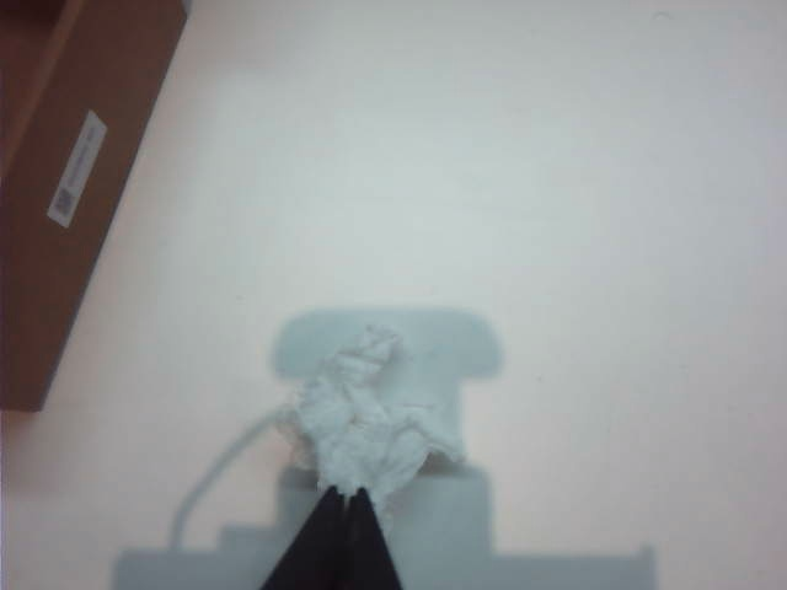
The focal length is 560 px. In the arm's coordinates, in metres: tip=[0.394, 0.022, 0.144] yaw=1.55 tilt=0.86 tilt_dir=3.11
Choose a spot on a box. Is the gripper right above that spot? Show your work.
Box: at (68, 183)
Spot straight below the gripper: (373, 491)
Error right in the image ≈ -0.110 m
Error up in the image ≈ 0.101 m
Image right, in the arm's axes = (cos(yaw), sin(yaw)) = (cos(1.55), sin(1.55)) = (0.021, 1.000)
Image up, in the arm's axes = (-sin(yaw), cos(yaw)) = (-1.000, 0.021)
Move = error right × image right + error up × image up = -0.110 × (0.021, 1.000) + 0.101 × (-1.000, 0.021) = (-0.103, -0.108) m
New position = tip + move = (0.394, 0.022) + (-0.103, -0.108) = (0.291, -0.086) m
Length of the move = √((-0.103)² + (-0.108)²) = 0.149 m
Lined up (within 0.02 m)? 0.149 ≥ 0.02, so no
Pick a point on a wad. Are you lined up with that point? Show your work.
Wad: at (362, 424)
Spot straight below the gripper: (373, 491)
Error right in the image ≈ -0.004 m
Error up in the image ≈ 0.021 m
Image right, in the arm's axes = (cos(yaw), sin(yaw)) = (cos(1.55), sin(1.55)) = (0.021, 1.000)
Image up, in the arm's axes = (-sin(yaw), cos(yaw)) = (-1.000, 0.021)
Move = error right × image right + error up × image up = -0.004 × (0.021, 1.000) + 0.021 × (-1.000, 0.021) = (-0.021, -0.004) m
New position = tip + move = (0.394, 0.022) + (-0.021, -0.004) = (0.373, 0.018) m
Length of the move = √((-0.021)² + (-0.004)²) = 0.021 m
Lined up (within 0.02 m)? 0.021 ≥ 0.02, so no
